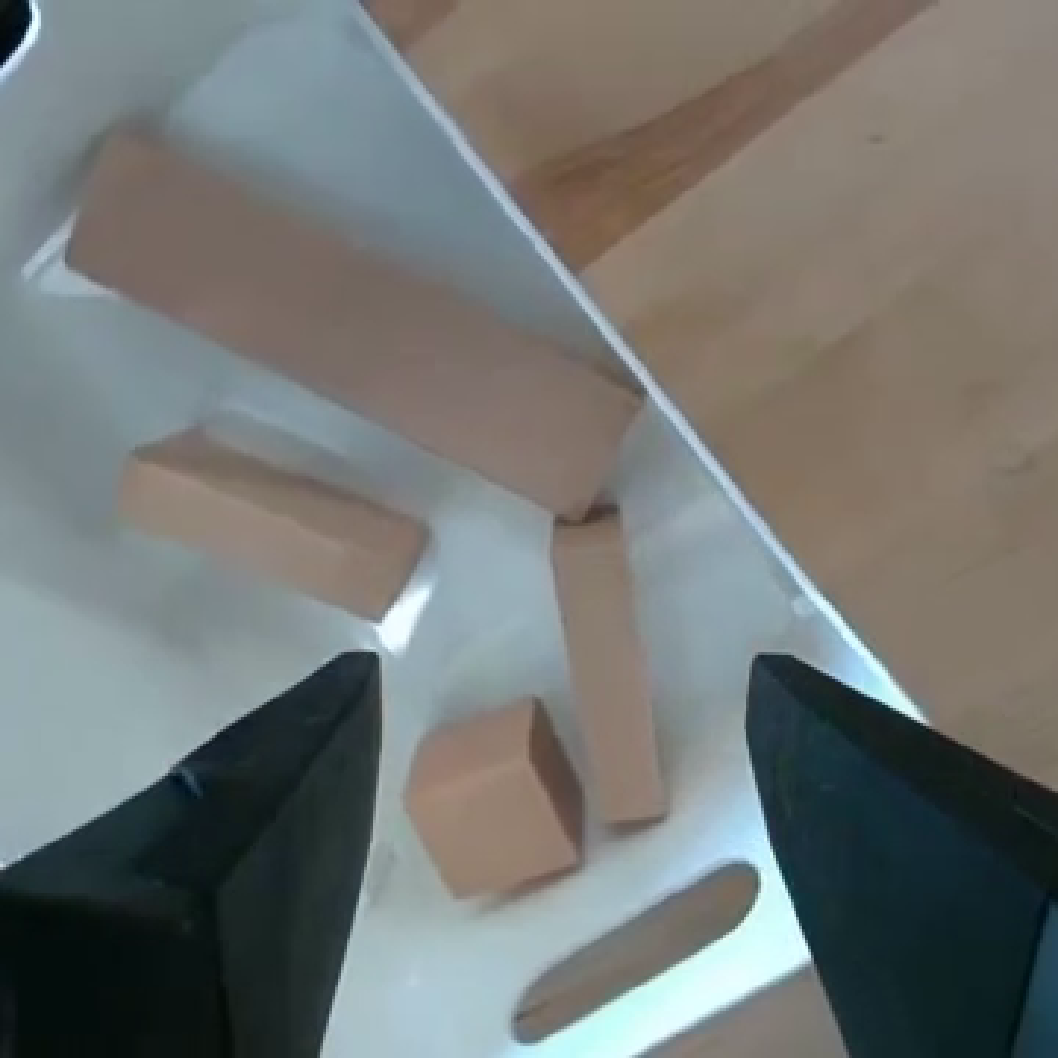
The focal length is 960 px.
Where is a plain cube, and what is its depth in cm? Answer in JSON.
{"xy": [492, 797], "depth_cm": 20.4}
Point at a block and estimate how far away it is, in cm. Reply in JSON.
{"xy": [333, 318], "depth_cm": 20.4}
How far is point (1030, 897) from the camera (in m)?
0.06
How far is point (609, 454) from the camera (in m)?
0.20
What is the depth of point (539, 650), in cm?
22.5
